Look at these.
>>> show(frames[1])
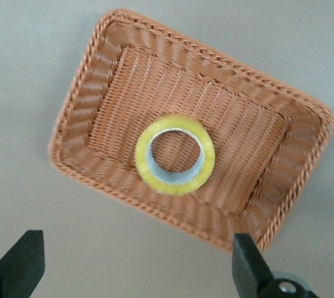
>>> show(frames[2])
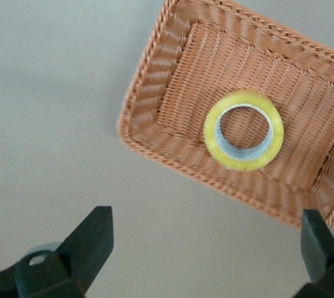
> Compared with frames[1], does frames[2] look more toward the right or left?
left
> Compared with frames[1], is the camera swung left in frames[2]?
yes
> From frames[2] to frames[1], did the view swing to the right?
yes
